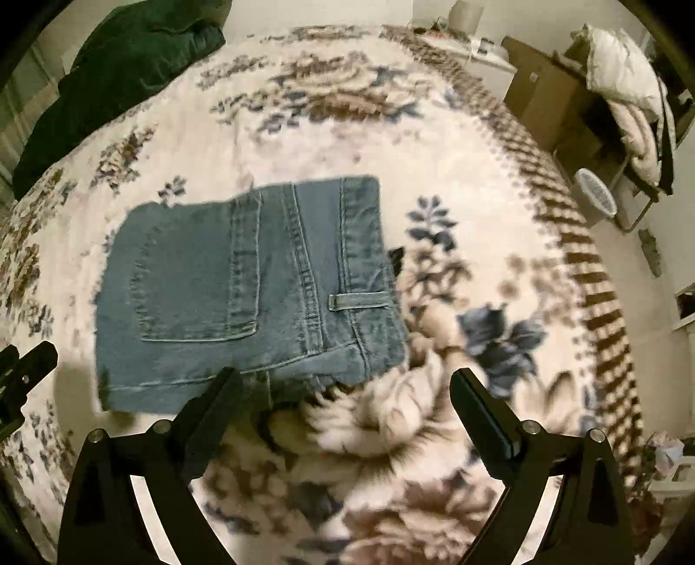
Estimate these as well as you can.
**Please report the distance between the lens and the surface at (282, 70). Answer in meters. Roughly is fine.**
0.35 meters

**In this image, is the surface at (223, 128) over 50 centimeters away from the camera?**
no

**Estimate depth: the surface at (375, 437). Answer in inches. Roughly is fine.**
6 inches

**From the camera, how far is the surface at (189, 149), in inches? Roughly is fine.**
10 inches

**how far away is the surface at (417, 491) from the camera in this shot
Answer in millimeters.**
134 millimeters

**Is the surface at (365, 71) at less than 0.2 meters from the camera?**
no

